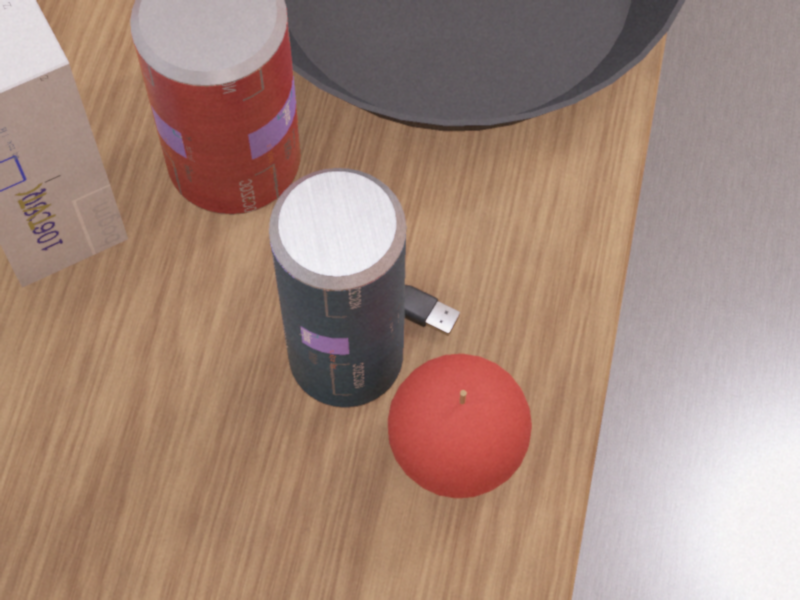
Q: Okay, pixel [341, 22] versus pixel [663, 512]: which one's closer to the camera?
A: Pixel [341, 22] is nearer.
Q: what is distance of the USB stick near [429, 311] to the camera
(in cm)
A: I'd say 71.2 cm.
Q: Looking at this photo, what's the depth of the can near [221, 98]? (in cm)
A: About 64.5 cm.
